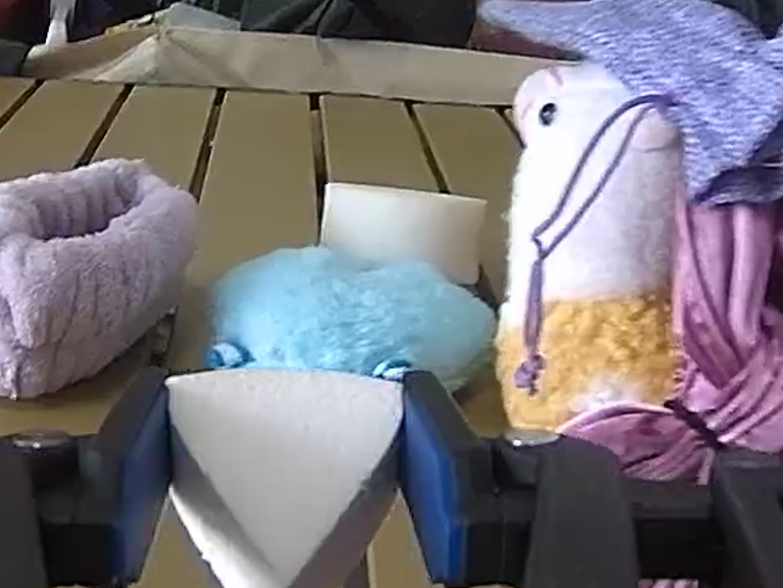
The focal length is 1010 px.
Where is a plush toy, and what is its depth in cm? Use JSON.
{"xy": [595, 259], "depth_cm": 25.1}
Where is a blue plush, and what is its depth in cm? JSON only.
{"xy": [351, 320], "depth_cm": 28.2}
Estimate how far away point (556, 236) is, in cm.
25.6
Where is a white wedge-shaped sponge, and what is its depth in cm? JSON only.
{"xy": [283, 483], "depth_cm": 12.4}
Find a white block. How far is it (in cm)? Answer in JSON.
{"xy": [405, 225], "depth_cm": 35.5}
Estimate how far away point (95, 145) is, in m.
0.539
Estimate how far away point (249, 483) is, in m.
0.124
